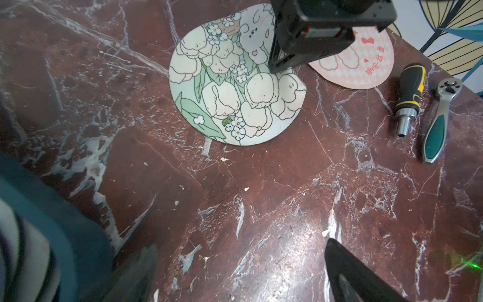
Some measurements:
EE-frame vertical error the floral coaster at (240, 104): 3.9 centimetres up
EE-frame vertical error the screwdriver at (411, 79): 6.3 centimetres up
EE-frame vertical error the pink bunny coaster at (359, 68): 7.5 centimetres up
the screwdriver at (411, 79) lateral offset from jaws: 24.8 centimetres to the right
gripper lateral delta to the pink bunny coaster at (359, 68): 18.5 centimetres to the right
the floral coaster at (240, 104) along-axis distance ahead of gripper: 15.4 centimetres
the pink bunny coaster at (359, 68) camera depth: 26.3 centimetres
